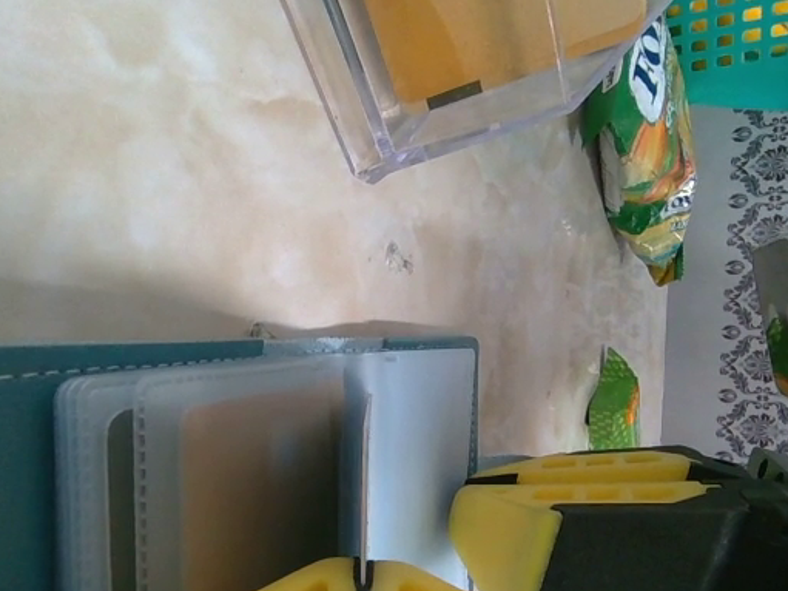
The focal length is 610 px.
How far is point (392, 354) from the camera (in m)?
0.143
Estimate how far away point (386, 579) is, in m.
0.083
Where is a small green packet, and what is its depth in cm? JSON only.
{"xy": [612, 406], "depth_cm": 31.9}
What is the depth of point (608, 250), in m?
0.341
